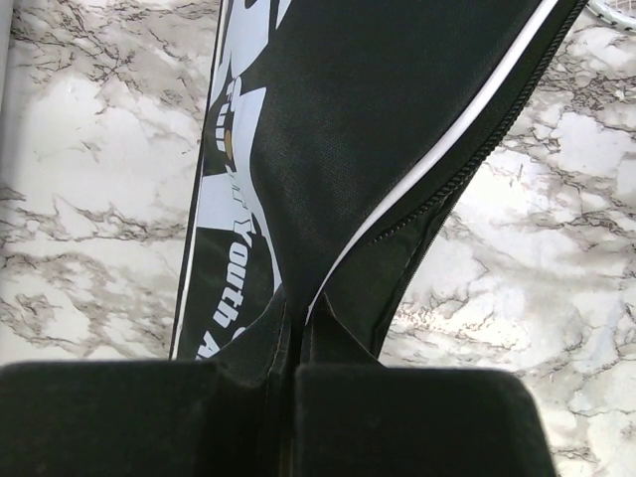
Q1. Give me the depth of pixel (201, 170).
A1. roughly 29.2cm

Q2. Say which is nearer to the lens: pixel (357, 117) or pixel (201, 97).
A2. pixel (357, 117)

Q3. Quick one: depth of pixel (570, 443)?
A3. roughly 33.1cm

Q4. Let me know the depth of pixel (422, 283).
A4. roughly 30.7cm

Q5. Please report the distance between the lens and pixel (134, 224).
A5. roughly 29.9cm

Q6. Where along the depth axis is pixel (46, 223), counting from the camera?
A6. roughly 29.9cm

